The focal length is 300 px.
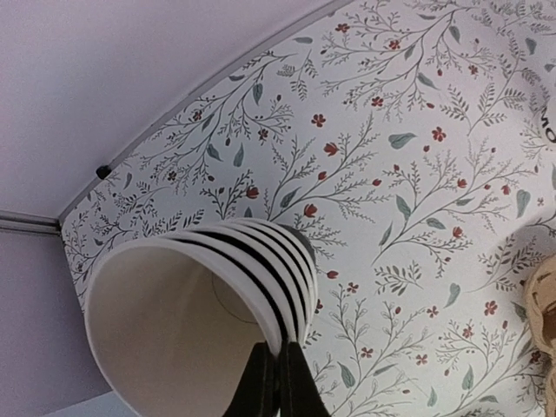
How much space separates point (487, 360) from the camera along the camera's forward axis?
0.775 feet

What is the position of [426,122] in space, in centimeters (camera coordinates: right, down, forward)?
(17.1, -9.2, 29.8)

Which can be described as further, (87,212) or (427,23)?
(87,212)

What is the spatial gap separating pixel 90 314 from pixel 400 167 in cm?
30.5

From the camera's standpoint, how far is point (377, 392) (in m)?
0.271

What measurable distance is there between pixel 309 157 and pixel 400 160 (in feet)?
0.338

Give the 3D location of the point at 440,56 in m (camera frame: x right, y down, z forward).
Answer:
(0.206, -0.184, 0.300)

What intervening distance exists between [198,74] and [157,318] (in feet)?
1.212

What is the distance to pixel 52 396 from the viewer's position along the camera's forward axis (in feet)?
1.067

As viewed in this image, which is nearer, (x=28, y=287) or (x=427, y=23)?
(x=427, y=23)

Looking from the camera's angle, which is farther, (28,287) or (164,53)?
(28,287)

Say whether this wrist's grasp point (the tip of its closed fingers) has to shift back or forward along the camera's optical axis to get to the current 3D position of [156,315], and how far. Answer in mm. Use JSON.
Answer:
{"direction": "forward", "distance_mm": 43}

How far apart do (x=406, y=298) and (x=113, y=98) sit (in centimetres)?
44.8

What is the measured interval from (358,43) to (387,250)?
10.34 inches

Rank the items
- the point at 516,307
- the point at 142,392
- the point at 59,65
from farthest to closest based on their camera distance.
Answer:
the point at 59,65 > the point at 516,307 > the point at 142,392

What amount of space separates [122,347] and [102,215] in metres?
0.393

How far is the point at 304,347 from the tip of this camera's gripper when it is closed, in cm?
24.1

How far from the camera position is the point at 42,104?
291mm

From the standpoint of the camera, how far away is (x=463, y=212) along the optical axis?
0.894 feet

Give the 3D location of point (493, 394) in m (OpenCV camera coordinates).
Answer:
(0.249, 0.217, 0.224)

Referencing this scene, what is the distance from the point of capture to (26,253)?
0.431 m

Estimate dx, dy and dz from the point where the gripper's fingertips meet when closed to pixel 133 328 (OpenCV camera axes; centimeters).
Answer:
(-6.8, 0.8, 2.9)

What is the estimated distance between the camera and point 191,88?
0.417m

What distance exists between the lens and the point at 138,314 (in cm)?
12.6

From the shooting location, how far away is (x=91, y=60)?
11.23 inches

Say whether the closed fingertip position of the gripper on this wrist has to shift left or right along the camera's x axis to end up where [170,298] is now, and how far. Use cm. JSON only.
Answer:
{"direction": "left", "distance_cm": 5.6}

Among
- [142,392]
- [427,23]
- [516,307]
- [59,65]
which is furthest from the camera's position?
[427,23]
